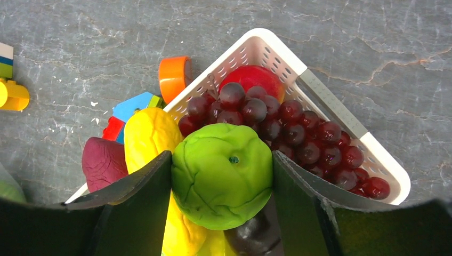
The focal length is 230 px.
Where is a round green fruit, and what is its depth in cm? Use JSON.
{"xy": [222, 168], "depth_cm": 12.1}
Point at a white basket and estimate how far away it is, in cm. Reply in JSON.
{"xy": [259, 49], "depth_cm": 24.1}
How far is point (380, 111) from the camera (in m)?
0.284
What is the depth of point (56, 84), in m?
0.338
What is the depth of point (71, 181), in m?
0.333
